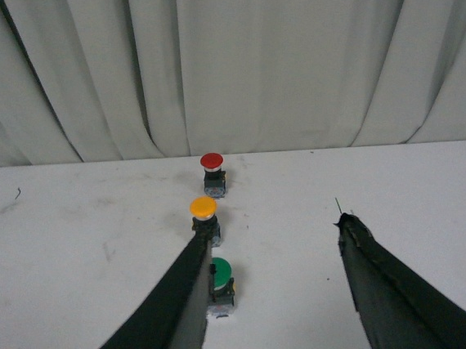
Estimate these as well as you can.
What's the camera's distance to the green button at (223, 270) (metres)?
0.370 metres

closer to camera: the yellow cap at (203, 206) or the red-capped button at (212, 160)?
The yellow cap

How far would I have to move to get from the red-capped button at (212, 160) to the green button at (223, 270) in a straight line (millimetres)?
213 millimetres

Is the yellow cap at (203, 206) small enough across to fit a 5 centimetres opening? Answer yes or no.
Yes

